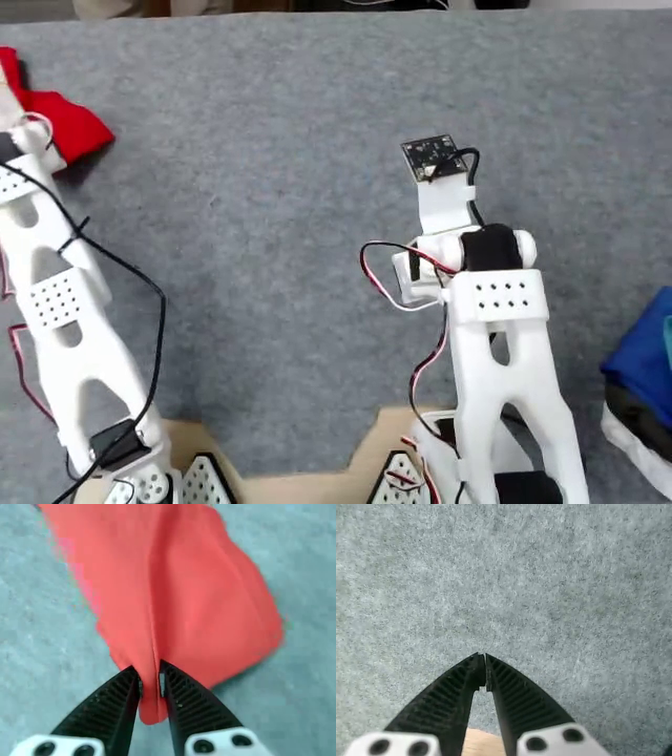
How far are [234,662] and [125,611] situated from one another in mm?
74

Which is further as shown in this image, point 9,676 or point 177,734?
point 9,676

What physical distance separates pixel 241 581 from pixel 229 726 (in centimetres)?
9.8

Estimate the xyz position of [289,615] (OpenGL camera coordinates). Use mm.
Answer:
(82, 8, -154)

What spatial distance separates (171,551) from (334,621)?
11.2 cm

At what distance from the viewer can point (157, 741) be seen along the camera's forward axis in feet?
0.482

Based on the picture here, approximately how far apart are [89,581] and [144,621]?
4.8 centimetres

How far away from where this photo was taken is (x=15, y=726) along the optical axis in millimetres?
152

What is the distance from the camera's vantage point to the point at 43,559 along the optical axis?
16.8 centimetres

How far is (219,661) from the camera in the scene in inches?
5.74

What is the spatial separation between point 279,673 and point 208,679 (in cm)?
4.6

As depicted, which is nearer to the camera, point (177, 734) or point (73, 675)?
point (177, 734)

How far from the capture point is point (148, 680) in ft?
0.410

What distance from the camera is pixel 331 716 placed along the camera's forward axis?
0.145m

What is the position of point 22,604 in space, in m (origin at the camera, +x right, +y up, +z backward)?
(-0.093, 0.016, -0.161)

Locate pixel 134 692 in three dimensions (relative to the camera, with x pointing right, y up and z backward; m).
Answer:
(-0.012, -0.030, -0.111)

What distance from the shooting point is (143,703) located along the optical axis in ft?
0.419

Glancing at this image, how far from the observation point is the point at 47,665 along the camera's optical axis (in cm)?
15.6

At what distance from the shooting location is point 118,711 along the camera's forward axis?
0.301 ft

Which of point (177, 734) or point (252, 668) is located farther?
point (252, 668)

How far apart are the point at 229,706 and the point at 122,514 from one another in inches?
5.61
